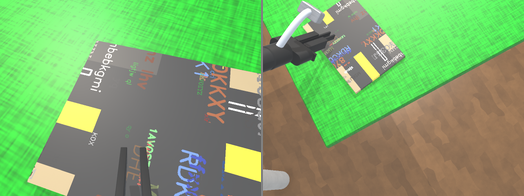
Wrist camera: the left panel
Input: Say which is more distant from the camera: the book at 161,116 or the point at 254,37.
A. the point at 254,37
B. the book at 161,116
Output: A.
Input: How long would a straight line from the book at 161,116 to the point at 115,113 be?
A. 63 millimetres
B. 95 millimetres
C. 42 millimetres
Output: C.
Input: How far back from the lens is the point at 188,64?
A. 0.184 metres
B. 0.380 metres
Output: A.
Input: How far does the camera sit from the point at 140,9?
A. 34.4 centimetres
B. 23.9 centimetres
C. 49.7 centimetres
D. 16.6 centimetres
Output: B.
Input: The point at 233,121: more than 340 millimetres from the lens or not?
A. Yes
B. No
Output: B.
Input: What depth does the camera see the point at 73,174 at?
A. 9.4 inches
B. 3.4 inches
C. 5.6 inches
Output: C.
